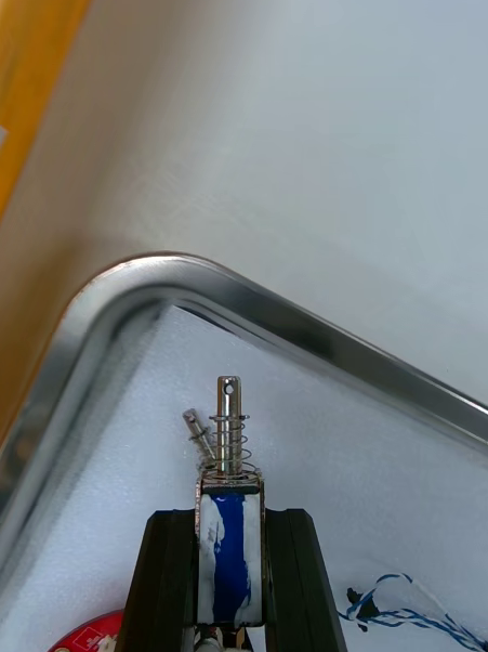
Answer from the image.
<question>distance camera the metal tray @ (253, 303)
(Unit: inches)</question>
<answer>About 5.4 inches</answer>
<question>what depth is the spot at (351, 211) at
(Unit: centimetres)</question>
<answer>About 16.7 centimetres</answer>
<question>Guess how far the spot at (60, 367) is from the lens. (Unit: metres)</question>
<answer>About 0.138 metres</answer>
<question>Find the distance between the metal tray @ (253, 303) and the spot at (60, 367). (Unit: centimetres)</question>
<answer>About 6.7 centimetres</answer>
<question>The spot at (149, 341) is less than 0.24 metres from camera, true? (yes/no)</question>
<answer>Yes</answer>
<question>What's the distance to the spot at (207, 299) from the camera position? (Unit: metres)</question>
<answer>About 0.138 metres</answer>
